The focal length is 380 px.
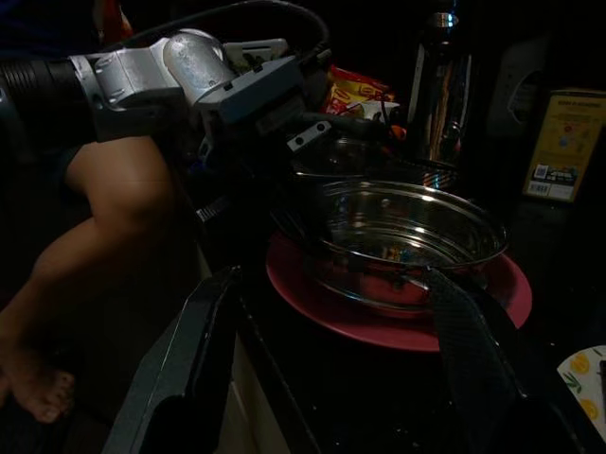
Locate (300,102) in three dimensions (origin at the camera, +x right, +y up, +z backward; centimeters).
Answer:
(-0.1, 6.8, -22.3)

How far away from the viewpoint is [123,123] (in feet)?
0.877

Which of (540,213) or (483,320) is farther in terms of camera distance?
(540,213)

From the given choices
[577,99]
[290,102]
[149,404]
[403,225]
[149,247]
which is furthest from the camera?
[149,247]

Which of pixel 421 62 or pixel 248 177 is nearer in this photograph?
pixel 248 177

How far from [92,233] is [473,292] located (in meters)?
0.646

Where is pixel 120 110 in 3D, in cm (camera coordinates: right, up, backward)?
(-12.2, 7.4, -25.8)

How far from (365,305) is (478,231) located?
4.24 inches

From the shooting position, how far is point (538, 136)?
0.499 metres

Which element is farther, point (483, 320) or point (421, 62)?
point (421, 62)

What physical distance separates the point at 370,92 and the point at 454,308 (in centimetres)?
77.1

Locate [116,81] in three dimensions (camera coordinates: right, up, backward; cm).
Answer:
(-12.3, 9.2, -25.4)

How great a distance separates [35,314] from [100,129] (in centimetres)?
59.6

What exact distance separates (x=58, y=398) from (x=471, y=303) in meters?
0.868

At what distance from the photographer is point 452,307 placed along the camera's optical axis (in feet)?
0.302

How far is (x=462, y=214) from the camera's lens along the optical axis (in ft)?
0.988

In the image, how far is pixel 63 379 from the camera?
29.32 inches

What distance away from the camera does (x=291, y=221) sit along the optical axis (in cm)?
28.0

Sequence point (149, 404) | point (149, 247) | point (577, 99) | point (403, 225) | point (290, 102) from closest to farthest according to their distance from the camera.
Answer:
point (149, 404) → point (290, 102) → point (403, 225) → point (577, 99) → point (149, 247)

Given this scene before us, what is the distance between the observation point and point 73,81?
0.814ft

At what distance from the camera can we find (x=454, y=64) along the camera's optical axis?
0.451 metres

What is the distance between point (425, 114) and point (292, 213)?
0.317 m

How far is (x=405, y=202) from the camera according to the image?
33.0 cm
